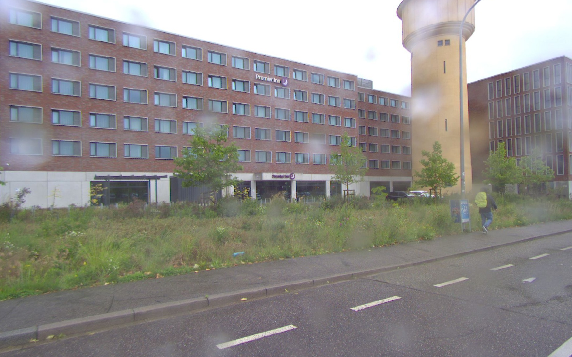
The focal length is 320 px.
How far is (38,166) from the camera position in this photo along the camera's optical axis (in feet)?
102

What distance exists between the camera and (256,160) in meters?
44.2

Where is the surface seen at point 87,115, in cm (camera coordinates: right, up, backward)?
(-2088, 640, -3355)

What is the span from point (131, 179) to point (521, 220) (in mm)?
35056

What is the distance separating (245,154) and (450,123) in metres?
32.8

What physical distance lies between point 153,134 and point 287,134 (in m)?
18.5

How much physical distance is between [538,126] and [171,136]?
56.1 m

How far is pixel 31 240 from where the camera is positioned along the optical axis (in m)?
7.56

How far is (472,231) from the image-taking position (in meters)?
12.4

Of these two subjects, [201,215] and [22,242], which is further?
[201,215]

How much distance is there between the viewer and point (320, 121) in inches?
1981

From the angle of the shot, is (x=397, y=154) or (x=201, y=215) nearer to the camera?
(x=201, y=215)

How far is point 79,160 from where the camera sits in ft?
108

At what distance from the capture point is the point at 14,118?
30.2 meters

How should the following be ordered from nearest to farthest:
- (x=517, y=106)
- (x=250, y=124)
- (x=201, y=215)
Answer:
(x=201, y=215) → (x=250, y=124) → (x=517, y=106)

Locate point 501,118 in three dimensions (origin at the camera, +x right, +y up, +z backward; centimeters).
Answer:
(3765, 1001, -5706)

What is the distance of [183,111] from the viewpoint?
39.0 metres

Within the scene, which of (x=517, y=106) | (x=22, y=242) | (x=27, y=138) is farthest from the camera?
(x=517, y=106)

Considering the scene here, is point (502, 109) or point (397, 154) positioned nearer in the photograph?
point (502, 109)

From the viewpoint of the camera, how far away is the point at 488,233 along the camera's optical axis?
11.5 m

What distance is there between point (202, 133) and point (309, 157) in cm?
3284

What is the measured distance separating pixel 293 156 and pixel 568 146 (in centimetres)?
4312

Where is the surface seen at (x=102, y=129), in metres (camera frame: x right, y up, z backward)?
(-19.65, 5.01, -34.21)
